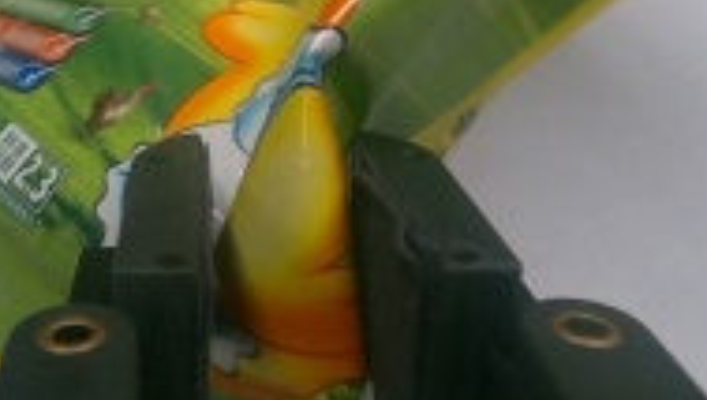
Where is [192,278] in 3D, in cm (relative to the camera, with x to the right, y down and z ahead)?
(-1.4, 0.7, 7.1)

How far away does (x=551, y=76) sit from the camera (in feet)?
0.751

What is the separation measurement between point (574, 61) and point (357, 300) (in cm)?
16.3

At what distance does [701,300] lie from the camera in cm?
18.4

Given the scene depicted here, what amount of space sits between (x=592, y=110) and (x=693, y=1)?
7.1cm

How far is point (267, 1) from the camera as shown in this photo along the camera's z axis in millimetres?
118

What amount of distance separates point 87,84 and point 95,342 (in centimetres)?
5.7

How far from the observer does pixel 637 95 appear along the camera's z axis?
0.229 meters

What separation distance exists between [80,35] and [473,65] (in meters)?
0.061

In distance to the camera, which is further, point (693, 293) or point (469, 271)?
point (693, 293)

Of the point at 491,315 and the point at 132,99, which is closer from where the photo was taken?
the point at 491,315

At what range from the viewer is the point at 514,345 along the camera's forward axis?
2.90 inches

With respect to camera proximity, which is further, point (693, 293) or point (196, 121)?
point (693, 293)

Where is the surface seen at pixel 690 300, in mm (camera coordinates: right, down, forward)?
(68, 20, 183)

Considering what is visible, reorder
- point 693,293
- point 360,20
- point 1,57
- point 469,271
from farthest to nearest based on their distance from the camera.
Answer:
1. point 693,293
2. point 1,57
3. point 360,20
4. point 469,271

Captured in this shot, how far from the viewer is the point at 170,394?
0.242 ft

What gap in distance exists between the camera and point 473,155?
202mm

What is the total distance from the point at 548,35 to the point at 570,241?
0.310 ft

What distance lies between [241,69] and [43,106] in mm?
30

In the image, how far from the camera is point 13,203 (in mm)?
102

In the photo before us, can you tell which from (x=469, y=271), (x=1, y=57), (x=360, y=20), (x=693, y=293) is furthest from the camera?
(x=693, y=293)

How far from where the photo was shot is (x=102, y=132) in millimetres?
104

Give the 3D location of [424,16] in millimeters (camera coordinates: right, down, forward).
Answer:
(8, -21, 96)
